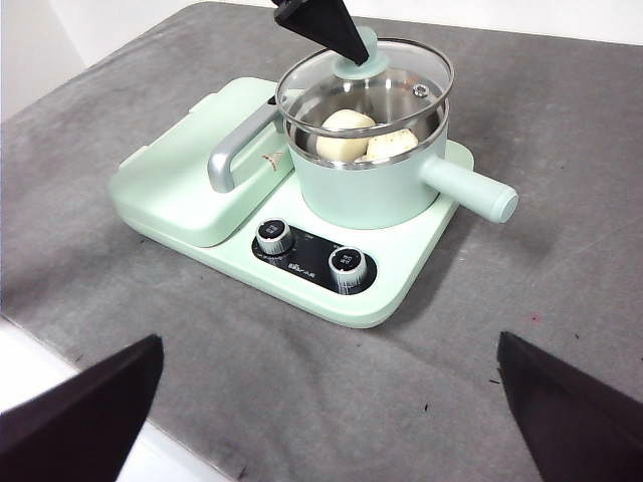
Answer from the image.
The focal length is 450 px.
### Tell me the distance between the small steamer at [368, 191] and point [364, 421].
0.198 meters

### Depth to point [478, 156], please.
0.579 meters

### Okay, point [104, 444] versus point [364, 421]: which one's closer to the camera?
Point [104, 444]

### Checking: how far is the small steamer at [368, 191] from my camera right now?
0.407 meters

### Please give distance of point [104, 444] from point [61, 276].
0.524 meters

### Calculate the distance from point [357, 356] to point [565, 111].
0.445 meters

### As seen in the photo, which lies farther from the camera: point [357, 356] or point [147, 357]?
Point [357, 356]

